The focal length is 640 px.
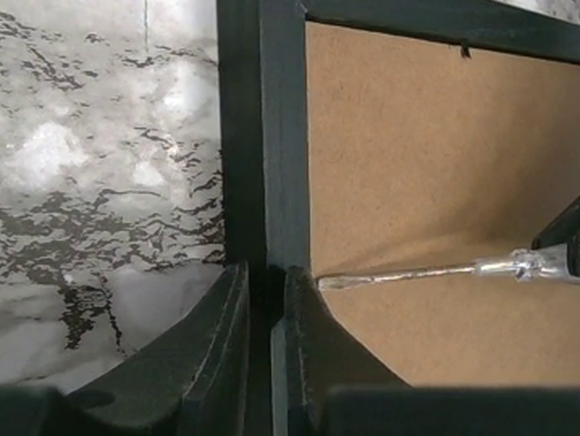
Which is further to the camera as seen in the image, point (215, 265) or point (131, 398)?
point (215, 265)

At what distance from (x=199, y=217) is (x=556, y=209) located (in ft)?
0.60

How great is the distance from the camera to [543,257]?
0.639 ft

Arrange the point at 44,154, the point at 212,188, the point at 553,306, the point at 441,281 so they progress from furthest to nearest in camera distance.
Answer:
the point at 553,306 → the point at 441,281 → the point at 212,188 → the point at 44,154

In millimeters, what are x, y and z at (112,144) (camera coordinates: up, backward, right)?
(15, -133, -37)

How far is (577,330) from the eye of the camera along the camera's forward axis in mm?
298

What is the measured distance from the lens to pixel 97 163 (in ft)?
0.43

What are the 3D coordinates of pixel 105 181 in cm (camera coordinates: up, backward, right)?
(0.8, -13.2, -3.8)

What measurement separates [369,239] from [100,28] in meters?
0.09

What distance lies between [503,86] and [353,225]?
3.79 inches

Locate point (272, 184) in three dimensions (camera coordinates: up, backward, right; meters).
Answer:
(0.008, -0.149, -0.004)

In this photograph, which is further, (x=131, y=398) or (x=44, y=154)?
(x=44, y=154)

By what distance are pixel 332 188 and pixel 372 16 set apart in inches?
1.89

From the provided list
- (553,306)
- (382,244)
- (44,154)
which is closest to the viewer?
(44,154)

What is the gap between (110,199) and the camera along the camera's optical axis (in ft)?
0.44

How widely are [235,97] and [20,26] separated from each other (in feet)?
0.16

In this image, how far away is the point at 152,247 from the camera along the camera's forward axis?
14.2 centimetres

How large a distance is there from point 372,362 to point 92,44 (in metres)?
0.09

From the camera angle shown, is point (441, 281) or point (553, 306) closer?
point (441, 281)

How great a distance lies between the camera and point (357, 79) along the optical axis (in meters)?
0.17

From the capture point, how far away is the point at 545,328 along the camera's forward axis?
0.895 ft

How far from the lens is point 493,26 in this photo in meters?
0.22

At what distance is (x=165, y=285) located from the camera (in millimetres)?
145
